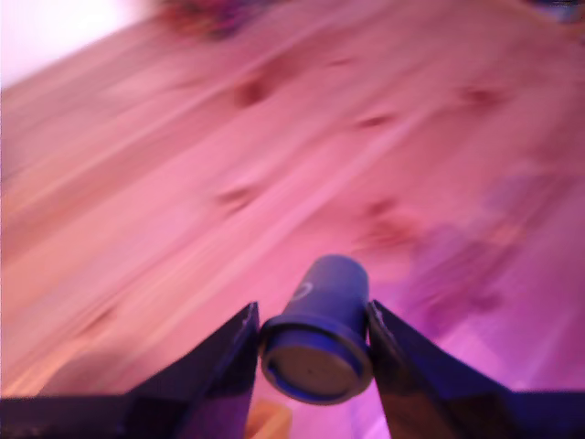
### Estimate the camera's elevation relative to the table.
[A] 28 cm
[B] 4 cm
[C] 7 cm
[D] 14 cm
A

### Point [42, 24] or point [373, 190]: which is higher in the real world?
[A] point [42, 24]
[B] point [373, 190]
A

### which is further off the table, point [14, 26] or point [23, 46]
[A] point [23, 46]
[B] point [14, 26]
B

